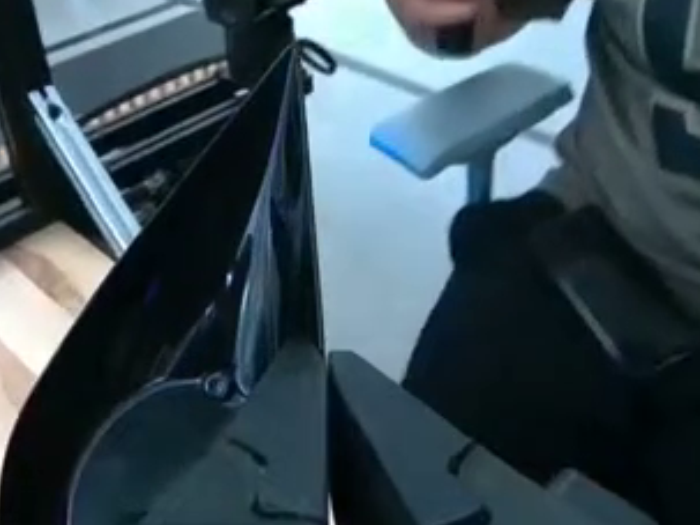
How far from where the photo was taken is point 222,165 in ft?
0.401

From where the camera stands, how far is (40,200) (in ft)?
1.800

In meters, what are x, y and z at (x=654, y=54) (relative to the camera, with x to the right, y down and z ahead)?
(0.197, -0.137, 0.511)

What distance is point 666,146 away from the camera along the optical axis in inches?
20.94

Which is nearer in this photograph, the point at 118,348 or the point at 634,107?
the point at 118,348

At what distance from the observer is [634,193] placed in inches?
22.35

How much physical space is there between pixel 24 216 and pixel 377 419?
0.527m

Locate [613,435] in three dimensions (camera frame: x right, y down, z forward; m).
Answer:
(0.190, 0.127, 0.573)

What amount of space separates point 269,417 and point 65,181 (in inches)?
20.49

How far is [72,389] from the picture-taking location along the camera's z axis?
12.7 cm

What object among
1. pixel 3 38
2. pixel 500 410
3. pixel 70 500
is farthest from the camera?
pixel 500 410

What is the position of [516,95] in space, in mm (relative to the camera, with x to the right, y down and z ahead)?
(163, -167, 769)

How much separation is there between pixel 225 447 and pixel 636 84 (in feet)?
1.745

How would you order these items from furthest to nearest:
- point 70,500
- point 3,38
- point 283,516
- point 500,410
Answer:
1. point 500,410
2. point 3,38
3. point 70,500
4. point 283,516

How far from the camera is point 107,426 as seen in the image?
12.6 cm

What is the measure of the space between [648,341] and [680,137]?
0.149 meters

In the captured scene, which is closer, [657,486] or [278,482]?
[278,482]

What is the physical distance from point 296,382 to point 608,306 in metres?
0.539

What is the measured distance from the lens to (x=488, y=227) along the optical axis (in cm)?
68.7

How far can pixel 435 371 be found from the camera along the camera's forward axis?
2.091 feet

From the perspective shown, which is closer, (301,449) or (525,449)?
(301,449)

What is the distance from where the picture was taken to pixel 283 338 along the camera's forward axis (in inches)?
4.72

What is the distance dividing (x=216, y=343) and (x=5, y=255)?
1.579 ft
